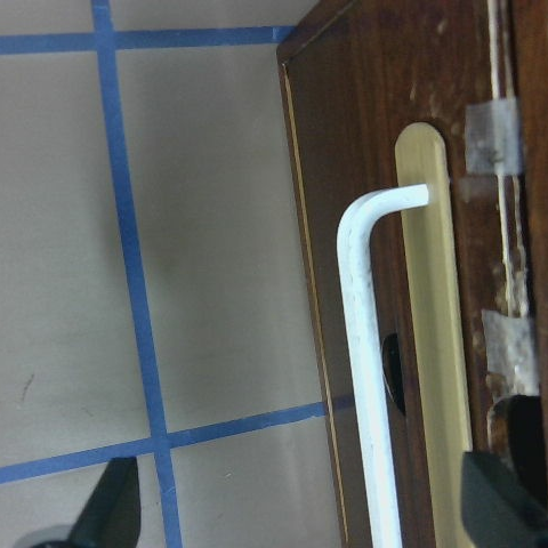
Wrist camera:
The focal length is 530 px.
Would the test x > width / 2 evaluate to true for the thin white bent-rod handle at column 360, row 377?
Yes.
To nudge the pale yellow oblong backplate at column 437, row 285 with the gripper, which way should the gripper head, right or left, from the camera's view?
Right.
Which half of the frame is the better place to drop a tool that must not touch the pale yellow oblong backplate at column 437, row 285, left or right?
Left.
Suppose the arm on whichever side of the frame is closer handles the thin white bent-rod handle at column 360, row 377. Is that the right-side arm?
Yes.
